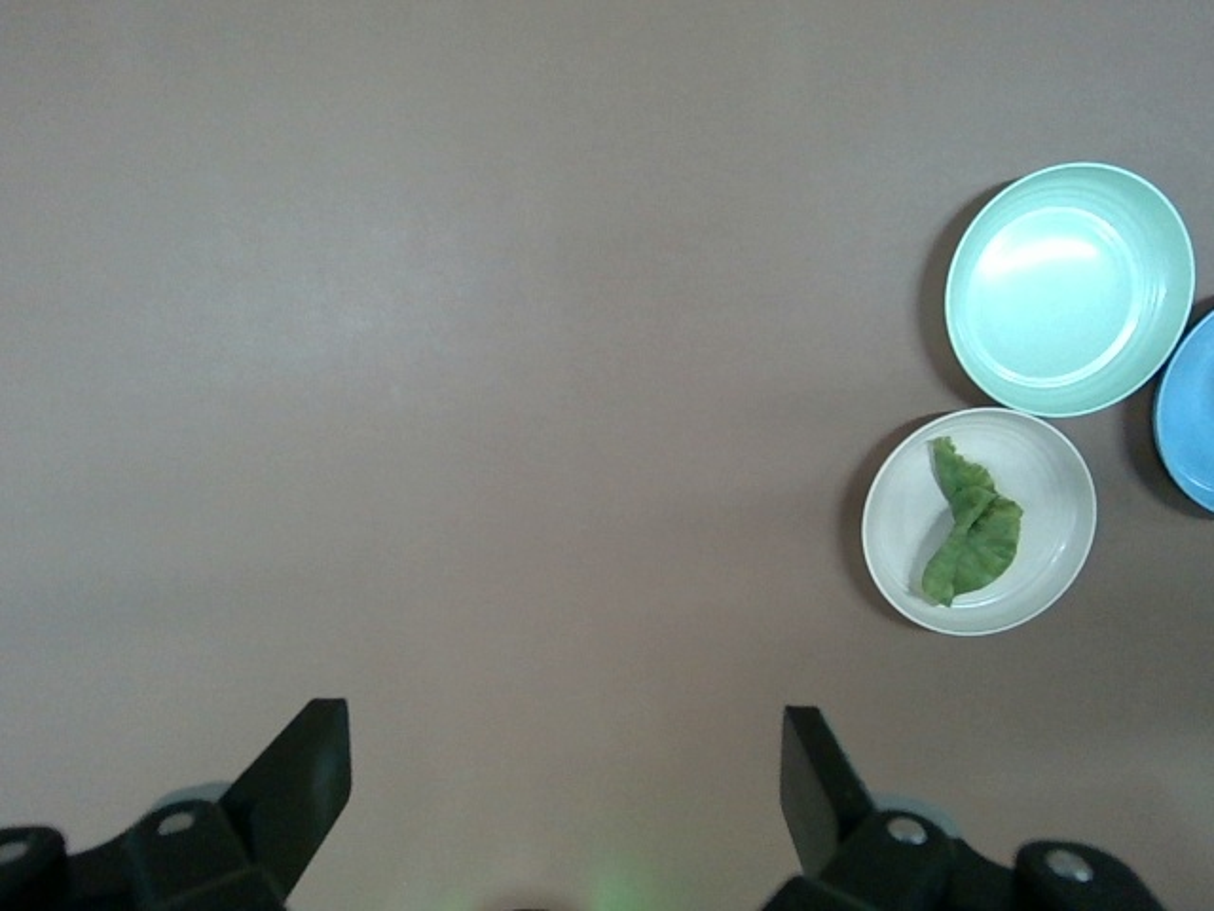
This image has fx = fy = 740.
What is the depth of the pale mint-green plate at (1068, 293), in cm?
57.1
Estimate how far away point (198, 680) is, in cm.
66.3
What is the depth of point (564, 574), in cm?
64.7
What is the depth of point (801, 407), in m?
0.623
